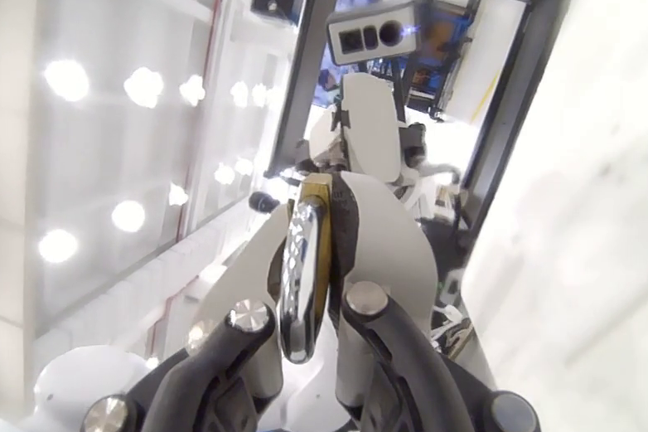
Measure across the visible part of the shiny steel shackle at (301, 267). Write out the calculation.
Actual size ≈ 1.3 cm
Edge pixels: (282, 265), (329, 271)
Apparent size = sqrt((329 - 282)^2 + (271 - 265)^2) = 47 px
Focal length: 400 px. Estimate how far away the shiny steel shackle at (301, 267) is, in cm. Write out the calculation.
Distance from the camera = focal length * actual size / apparent size = 400 * 1.3 / 47 = 11.1 cm
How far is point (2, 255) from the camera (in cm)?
352.3
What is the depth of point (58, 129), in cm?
374.7
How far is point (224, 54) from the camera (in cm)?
527.0
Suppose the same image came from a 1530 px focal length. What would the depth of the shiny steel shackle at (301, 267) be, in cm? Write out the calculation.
Distance from the camera = focal length * actual size / apparent size = 1530 * 1.3 / 47 = 42.3 cm
